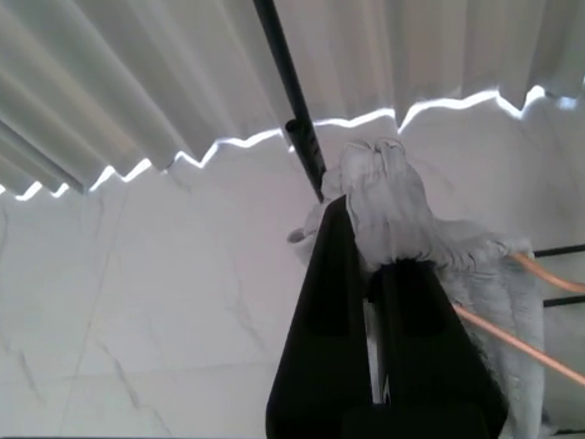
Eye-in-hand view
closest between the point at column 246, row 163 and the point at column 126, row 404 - The point at column 126, row 404.
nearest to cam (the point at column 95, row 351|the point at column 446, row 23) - The point at column 446, row 23.
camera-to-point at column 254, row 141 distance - 1.65 metres.
